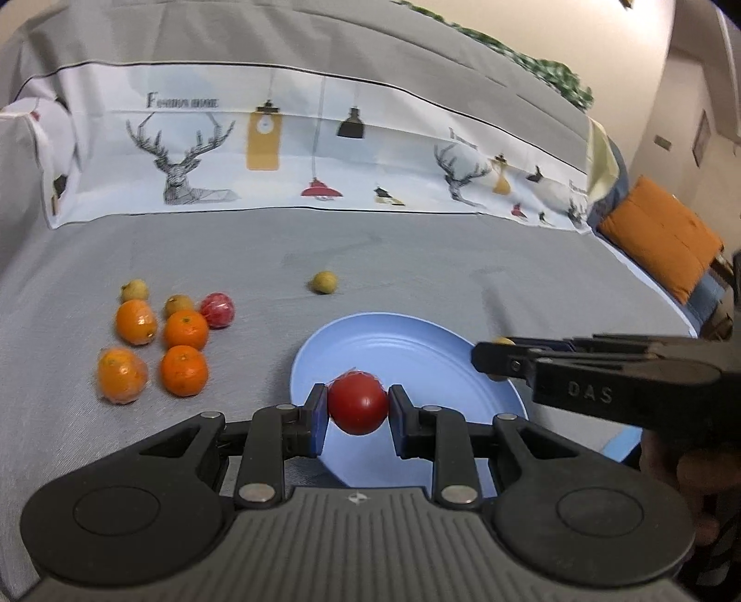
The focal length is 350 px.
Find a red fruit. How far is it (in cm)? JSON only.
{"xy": [356, 396], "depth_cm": 13.7}
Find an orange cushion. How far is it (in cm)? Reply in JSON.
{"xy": [652, 226], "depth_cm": 104.1}
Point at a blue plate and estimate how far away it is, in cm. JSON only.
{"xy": [410, 352], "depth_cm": 32.4}
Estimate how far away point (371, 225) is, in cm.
54.3
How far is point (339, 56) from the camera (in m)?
0.520
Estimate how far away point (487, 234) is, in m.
0.671
